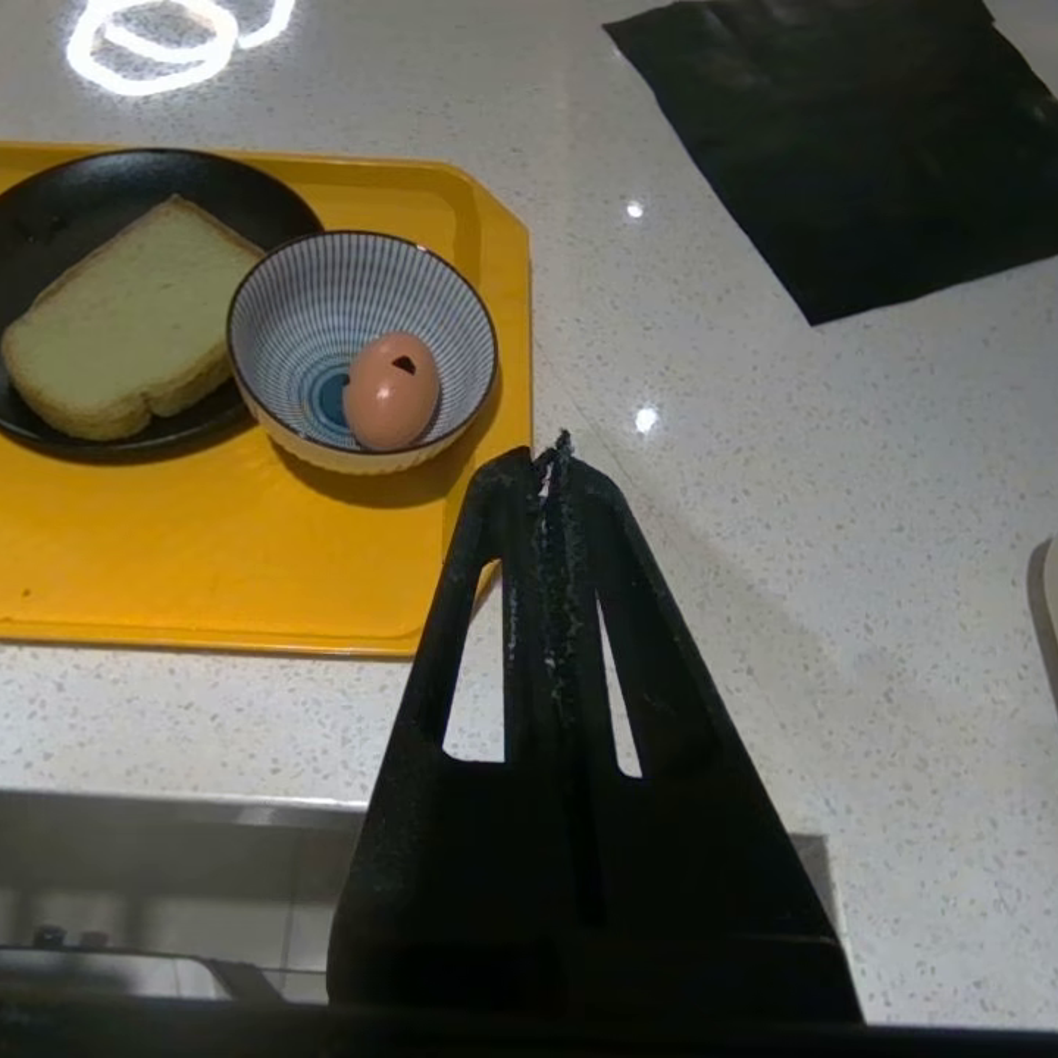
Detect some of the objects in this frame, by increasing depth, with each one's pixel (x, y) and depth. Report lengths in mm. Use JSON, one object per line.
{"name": "brown egg", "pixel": [391, 391], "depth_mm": 402}
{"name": "patterned bowl", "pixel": [297, 322], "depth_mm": 430}
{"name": "bread slice", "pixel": [131, 332], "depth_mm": 449}

